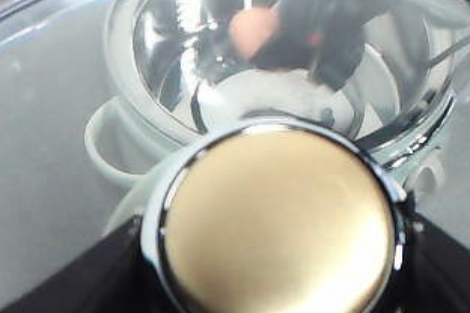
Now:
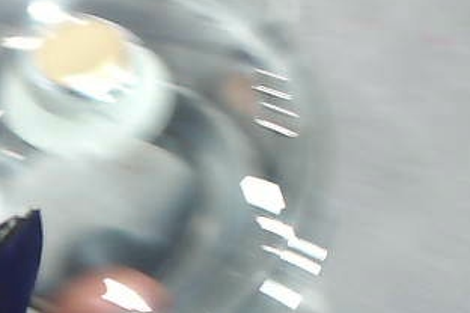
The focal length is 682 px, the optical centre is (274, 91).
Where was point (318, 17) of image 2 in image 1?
out of view
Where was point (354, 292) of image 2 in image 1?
on the gripper
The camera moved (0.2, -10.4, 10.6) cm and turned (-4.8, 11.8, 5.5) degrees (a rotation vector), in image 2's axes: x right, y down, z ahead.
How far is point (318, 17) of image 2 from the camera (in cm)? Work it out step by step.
Same point in image 1: out of view, so can't triangulate
Depth by eye ≈ 58.7 cm
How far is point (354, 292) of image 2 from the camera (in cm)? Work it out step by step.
Same point in image 1: it moves with the camera, so can't triangulate
Depth by eye ≈ 9.4 cm
